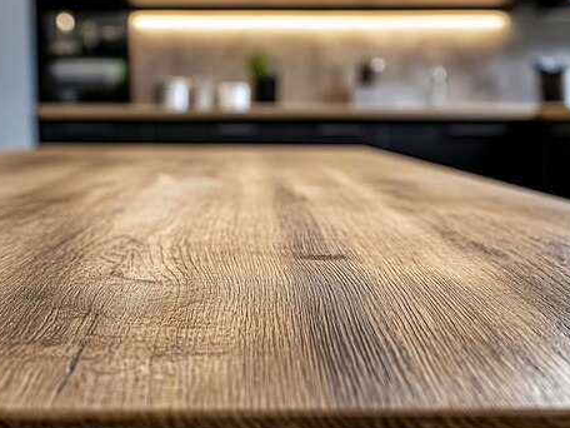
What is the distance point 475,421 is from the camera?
238 millimetres

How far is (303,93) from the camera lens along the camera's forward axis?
13.1 feet

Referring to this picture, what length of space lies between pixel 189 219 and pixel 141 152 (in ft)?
4.21

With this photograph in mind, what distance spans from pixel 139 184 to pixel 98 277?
0.64m

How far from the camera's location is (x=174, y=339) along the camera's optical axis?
0.30 metres

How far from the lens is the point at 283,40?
156 inches

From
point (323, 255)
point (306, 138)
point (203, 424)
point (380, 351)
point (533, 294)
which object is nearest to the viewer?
point (203, 424)

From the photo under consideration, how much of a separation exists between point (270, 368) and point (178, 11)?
3850 mm

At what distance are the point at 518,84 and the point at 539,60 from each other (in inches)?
10.5

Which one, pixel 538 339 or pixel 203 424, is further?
pixel 538 339

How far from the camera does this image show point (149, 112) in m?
3.48

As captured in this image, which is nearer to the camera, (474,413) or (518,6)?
(474,413)

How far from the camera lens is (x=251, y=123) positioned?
3525 mm

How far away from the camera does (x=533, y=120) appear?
357 cm

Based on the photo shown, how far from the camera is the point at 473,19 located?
3.93m

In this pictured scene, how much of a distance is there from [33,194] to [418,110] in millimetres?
2830

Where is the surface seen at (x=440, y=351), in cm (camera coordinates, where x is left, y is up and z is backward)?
(-6, -6, -30)

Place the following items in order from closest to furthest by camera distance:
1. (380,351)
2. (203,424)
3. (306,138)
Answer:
(203,424)
(380,351)
(306,138)

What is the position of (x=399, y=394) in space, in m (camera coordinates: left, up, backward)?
(-0.04, -0.06, -0.25)

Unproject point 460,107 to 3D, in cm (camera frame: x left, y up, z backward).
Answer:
(-87, 53, -357)

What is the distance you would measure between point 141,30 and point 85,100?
522 millimetres

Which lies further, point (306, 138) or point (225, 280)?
point (306, 138)

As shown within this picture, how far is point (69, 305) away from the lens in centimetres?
35
